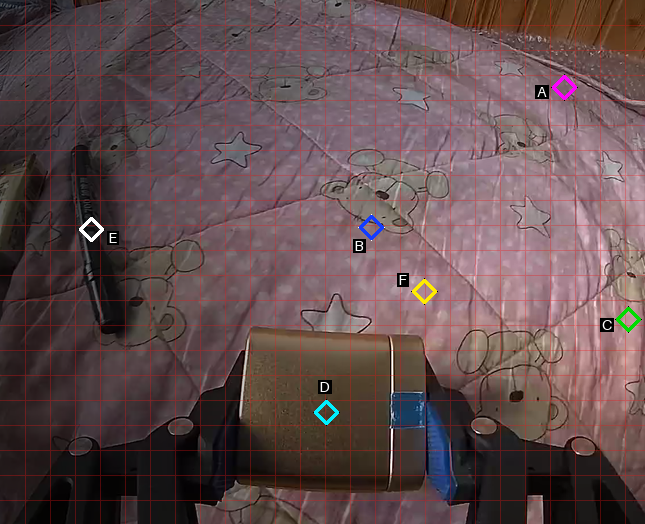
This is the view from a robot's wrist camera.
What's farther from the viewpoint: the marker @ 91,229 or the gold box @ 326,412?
the marker
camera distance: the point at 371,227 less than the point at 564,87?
yes
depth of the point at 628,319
15cm
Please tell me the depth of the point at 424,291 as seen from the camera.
16cm
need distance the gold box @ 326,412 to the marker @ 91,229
15cm
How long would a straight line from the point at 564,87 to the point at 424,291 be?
30cm
